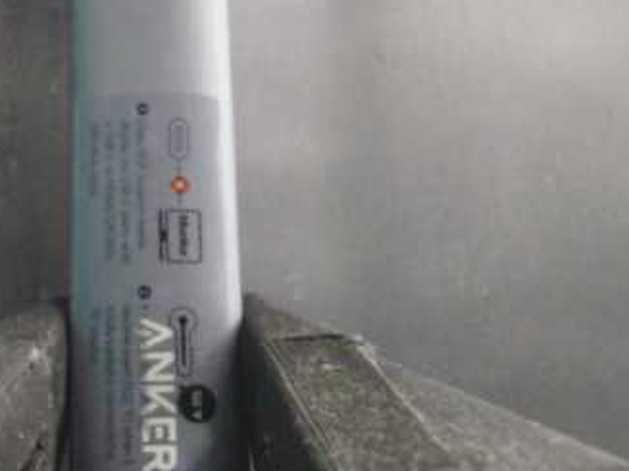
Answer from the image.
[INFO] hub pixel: (147,208)
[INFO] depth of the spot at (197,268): 14.7 centimeters
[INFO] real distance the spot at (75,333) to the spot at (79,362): 0.4 centimeters
